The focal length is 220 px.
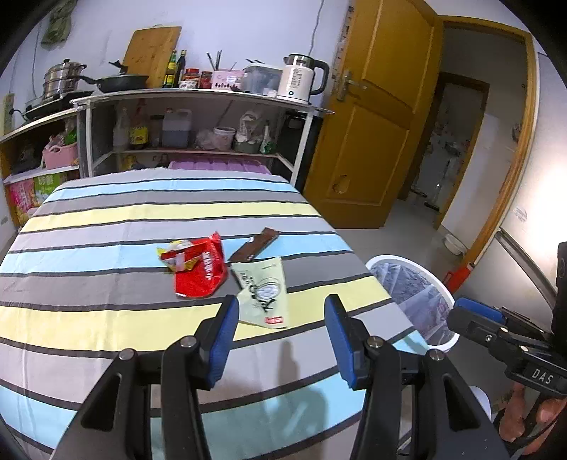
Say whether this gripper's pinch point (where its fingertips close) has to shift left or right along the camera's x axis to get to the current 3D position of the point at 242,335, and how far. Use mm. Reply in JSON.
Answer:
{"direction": "left", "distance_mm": 34}

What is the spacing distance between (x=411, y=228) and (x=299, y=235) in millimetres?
2025

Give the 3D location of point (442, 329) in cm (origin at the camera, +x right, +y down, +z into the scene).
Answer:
(33.4, 17.8, 33.0)

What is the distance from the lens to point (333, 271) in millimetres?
284

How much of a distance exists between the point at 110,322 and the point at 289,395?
172 mm

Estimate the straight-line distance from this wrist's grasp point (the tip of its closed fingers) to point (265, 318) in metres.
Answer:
0.081

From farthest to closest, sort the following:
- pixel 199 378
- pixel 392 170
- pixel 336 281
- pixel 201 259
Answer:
pixel 392 170 > pixel 336 281 > pixel 201 259 > pixel 199 378

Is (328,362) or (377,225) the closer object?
(328,362)

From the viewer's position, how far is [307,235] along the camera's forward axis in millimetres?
340

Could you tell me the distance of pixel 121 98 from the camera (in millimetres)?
572

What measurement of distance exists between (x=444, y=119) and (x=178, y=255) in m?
3.657

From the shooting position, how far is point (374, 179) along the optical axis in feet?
4.285

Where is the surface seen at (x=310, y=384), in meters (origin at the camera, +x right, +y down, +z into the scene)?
(0.026, 0.120, 0.155)

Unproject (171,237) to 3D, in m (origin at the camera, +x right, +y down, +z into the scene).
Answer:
(-0.145, -0.007, 0.265)

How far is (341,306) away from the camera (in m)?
0.103

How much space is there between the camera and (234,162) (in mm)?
1156

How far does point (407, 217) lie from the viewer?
212.4cm

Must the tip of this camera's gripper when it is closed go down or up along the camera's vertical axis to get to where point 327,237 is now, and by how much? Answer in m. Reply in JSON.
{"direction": "up", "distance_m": 0.044}

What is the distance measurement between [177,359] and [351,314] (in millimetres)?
205

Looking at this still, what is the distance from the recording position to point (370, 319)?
22.6 cm

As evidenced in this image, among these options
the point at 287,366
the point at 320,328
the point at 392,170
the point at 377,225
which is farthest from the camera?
the point at 377,225

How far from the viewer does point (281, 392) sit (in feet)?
0.476

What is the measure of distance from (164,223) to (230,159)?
102.1cm

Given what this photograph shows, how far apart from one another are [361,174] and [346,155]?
19.0cm

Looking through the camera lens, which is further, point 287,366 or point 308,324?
point 308,324

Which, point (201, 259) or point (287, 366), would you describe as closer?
point (287, 366)

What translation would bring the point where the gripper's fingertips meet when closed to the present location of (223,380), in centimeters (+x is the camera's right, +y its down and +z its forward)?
(-4.5, 7.4, 1.2)
